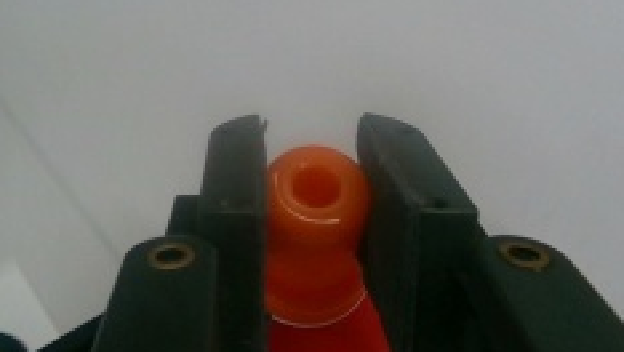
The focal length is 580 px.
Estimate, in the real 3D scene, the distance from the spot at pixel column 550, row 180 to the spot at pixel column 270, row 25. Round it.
approx 0.10 metres
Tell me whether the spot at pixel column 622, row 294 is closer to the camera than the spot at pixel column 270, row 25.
Yes
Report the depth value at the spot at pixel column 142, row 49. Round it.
It's roughly 0.19 metres from the lens.
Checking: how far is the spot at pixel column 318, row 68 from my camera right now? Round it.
Roughly 0.19 metres from the viewpoint.
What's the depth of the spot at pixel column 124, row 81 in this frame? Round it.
Close to 0.18 metres.
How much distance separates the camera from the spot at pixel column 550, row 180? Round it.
I'd estimate 0.16 metres.
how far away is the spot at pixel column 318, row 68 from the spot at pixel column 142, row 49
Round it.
Around 0.06 metres, point to point.
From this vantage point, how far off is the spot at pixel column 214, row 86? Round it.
Maybe 0.18 metres.
